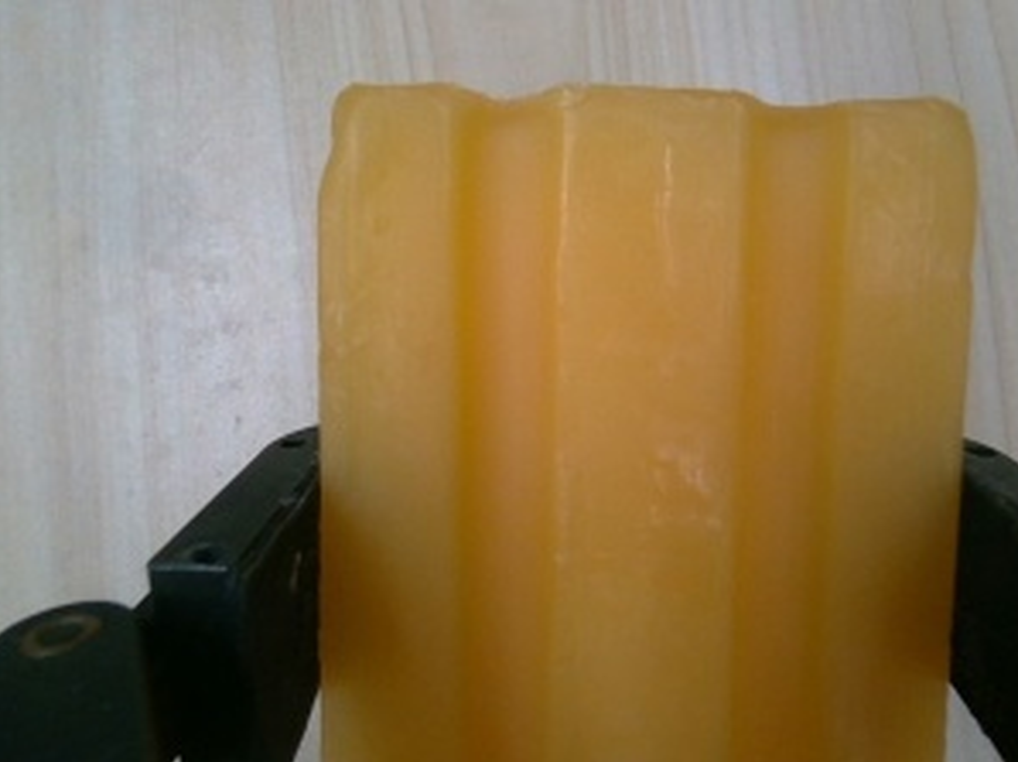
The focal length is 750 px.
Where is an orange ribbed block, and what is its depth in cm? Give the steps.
Position in the image: (643, 275)
Endpoints: (322, 452), (958, 452)
Apparent size = 958 - 322 = 636 px
True size ≈ 6.6 cm
Distance = focal length · true size / apparent size = 750 · 6.6 / 636 = 7.8 cm
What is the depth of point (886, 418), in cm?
7.5
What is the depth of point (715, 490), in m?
0.075
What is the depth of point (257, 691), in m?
0.067
